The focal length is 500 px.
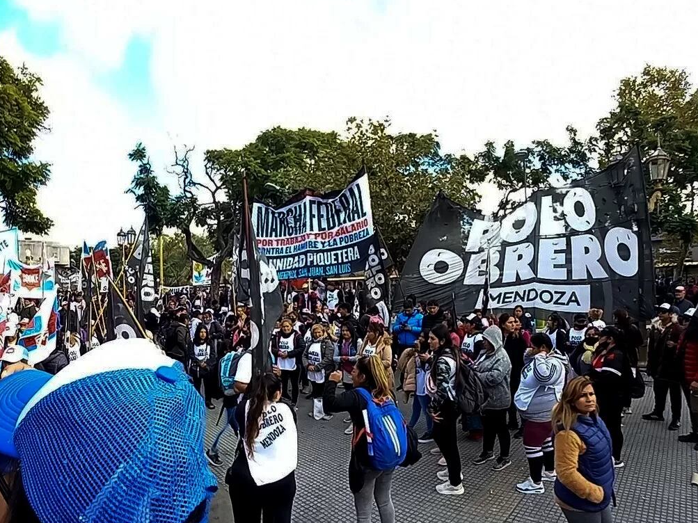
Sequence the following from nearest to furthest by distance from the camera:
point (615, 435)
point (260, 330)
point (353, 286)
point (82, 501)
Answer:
1. point (82, 501)
2. point (260, 330)
3. point (615, 435)
4. point (353, 286)

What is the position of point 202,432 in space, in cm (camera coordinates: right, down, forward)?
(-28, 32, 89)

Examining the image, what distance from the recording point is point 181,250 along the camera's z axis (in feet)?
186

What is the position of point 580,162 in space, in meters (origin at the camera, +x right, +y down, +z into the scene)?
(12.72, -5.61, 30.66)

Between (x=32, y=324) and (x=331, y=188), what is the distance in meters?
14.6

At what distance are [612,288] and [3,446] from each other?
7098 millimetres

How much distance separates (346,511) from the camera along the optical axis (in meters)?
5.12

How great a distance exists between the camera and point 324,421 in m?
8.12

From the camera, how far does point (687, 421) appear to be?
8.10 m

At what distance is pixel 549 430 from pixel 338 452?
2654 millimetres

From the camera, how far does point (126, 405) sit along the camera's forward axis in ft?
2.71

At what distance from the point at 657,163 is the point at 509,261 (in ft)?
18.2

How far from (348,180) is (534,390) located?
1585cm

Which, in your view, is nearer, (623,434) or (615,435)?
(615,435)

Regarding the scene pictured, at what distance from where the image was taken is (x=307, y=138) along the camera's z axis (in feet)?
112

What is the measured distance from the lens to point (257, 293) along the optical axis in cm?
454

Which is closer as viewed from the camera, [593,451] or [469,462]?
[593,451]

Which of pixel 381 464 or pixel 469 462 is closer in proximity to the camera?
pixel 381 464

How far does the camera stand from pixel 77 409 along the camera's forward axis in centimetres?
81

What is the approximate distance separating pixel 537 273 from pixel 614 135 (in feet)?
62.9

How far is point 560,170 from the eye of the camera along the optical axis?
31758mm

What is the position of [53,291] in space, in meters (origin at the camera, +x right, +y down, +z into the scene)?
(-4.38, 0.45, 6.72)

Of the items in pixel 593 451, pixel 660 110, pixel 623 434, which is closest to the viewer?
pixel 593 451
